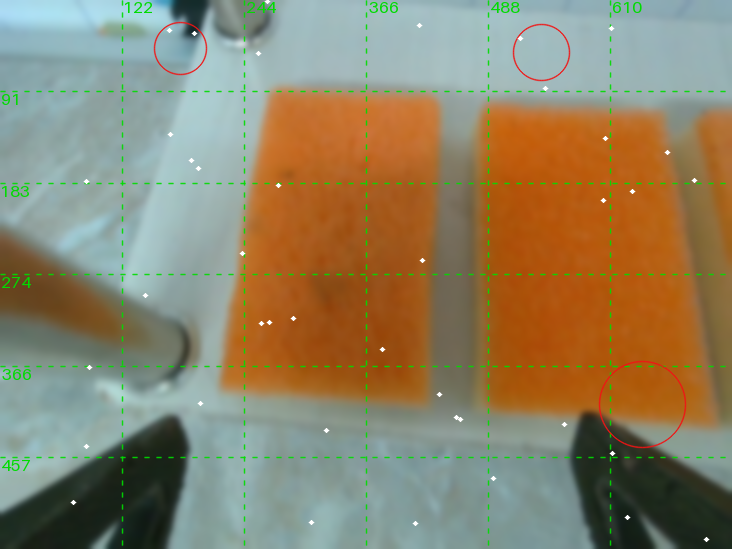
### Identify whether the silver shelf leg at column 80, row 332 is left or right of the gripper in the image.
left

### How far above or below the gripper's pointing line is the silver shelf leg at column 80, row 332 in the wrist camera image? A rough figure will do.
up: 12 mm

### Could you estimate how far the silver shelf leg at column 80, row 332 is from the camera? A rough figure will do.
110 mm

